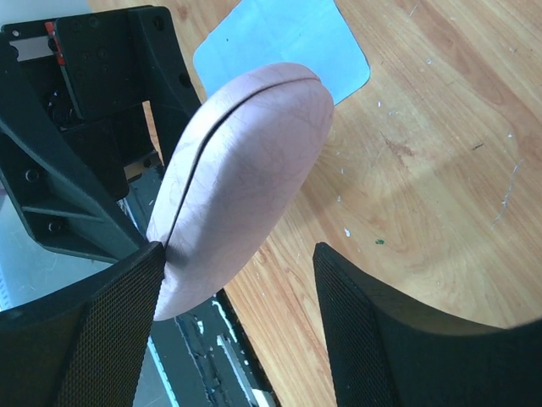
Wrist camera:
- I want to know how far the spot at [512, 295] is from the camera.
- The camera is 225 millimetres from the spot at [512, 295].
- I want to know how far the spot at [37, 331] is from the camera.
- The camera is 61 millimetres from the spot at [37, 331].
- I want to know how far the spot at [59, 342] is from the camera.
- The camera is 68 millimetres from the spot at [59, 342].
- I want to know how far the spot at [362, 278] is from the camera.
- The camera is 105 millimetres from the spot at [362, 278].
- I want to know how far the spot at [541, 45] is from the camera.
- The camera is 212 millimetres from the spot at [541, 45].
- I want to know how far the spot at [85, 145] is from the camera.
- The camera is 191 millimetres from the spot at [85, 145].
